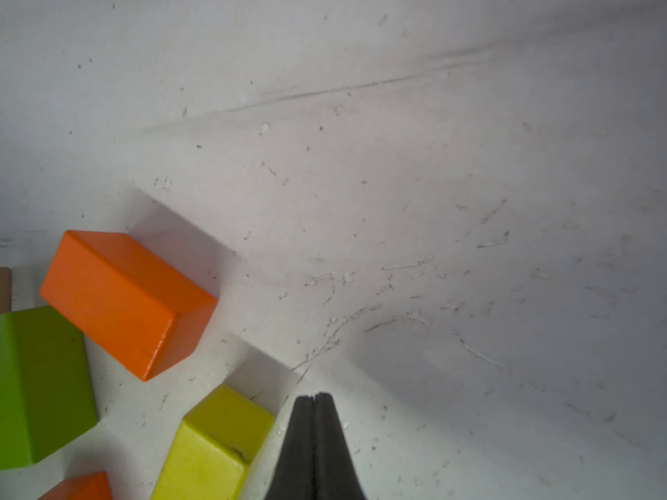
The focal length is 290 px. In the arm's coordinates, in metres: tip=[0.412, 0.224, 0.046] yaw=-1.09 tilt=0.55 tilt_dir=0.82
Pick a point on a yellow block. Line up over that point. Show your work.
Yellow block: pixel (224, 429)
Where the gripper would land: (325, 378)
Error right in the picture ≈ -0.036 m
Error up in the picture ≈ -0.014 m
Picture right, in the arm's axes = (cos(yaw), sin(yaw)) = (cos(-1.09), sin(-1.09)) = (0.462, -0.887)
Picture up, in the arm's axes = (-sin(yaw), cos(yaw)) = (0.887, 0.462)
Move = error right × picture right + error up × picture up = -0.036 × (0.462, -0.887) + (-0.014) × (0.887, 0.462) = (-0.029, 0.025) m
Goal = tip + move = (0.412, 0.224) + (-0.029, 0.025) = (0.383, 0.249) m
Length of the move = √((-0.029)² + 0.025²) = 0.038 m
Lined up before the move (within 0.02 m)? 0.038 ≥ 0.02, so no
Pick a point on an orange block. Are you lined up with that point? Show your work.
Orange block: pixel (110, 287)
Where the gripper would land: (325, 378)
Error right in the picture ≈ -0.081 m
Error up in the picture ≈ 0.037 m
Picture right, in the arm's axes = (cos(yaw), sin(yaw)) = (cos(-1.09), sin(-1.09)) = (0.462, -0.887)
Picture up, in the arm's axes = (-sin(yaw), cos(yaw)) = (0.887, 0.462)
Move = error right × picture right + error up × picture up = -0.081 × (0.462, -0.887) + 0.037 × (0.887, 0.462) = (-0.005, 0.089) m
Goal = tip + move = (0.412, 0.224) + (-0.005, 0.089) = (0.407, 0.313) m
Length of the move = √((-0.005)² + 0.089²) = 0.089 m
Lined up (within 0.02 m)? 0.089 ≥ 0.02, so no
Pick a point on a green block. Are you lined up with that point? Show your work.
Green block: pixel (26, 357)
Where the gripper would land: (325, 378)
Error right in the picture ≈ -0.127 m
Error up in the picture ≈ 0.008 m
Picture right, in the arm's axes = (cos(yaw), sin(yaw)) = (cos(-1.09), sin(-1.09)) = (0.462, -0.887)
Picture up, in the arm's axes = (-sin(yaw), cos(yaw)) = (0.887, 0.462)
Move = error right × picture right + error up × picture up = -0.127 × (0.462, -0.887) + 0.008 × (0.887, 0.462) = (-0.052, 0.116) m
Goal = tip + move = (0.412, 0.224) + (-0.052, 0.116) = (0.360, 0.340) m
Length of the move = √((-0.052)² + 0.116²) = 0.127 m
Lined up (within 0.02 m)? 0.127 ≥ 0.02, so no
